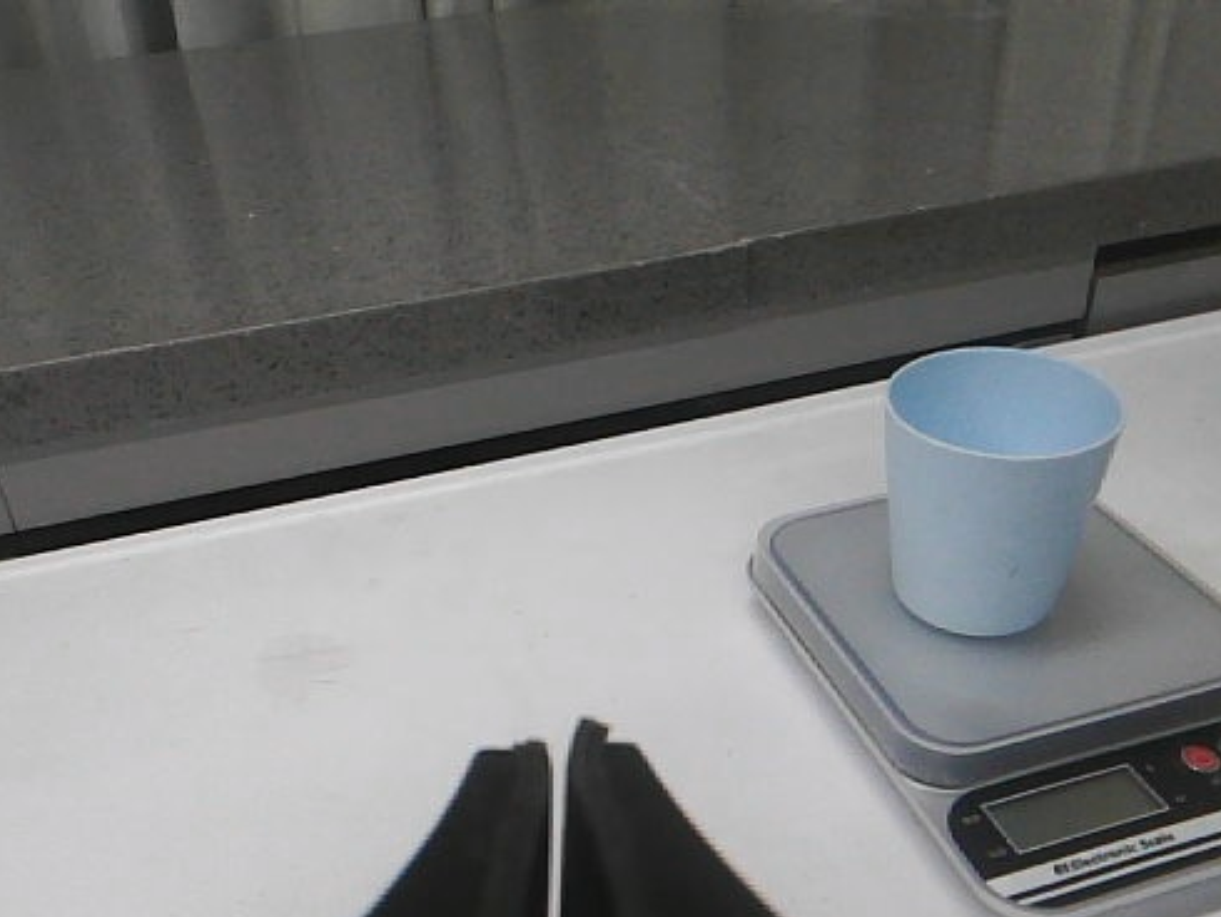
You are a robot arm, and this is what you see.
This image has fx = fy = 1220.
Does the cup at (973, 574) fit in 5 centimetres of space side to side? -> No
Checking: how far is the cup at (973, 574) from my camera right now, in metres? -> 0.416
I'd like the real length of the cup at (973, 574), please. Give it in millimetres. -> 101
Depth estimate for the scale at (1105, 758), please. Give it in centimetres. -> 40.8
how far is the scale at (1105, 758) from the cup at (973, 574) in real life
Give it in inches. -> 2.9
